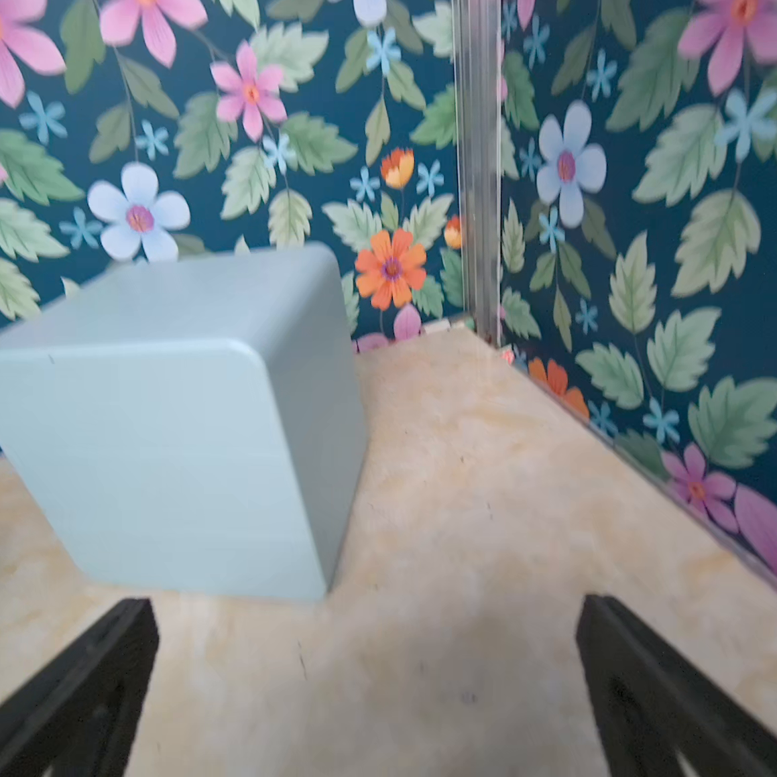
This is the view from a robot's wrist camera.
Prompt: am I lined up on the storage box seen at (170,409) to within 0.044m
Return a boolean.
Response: False

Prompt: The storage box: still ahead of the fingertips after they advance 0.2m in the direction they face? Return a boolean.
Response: False

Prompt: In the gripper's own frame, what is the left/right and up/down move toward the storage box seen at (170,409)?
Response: 0.082m left, 0.022m down

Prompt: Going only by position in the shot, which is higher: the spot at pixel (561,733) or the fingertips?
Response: The fingertips

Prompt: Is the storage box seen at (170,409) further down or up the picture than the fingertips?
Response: Up

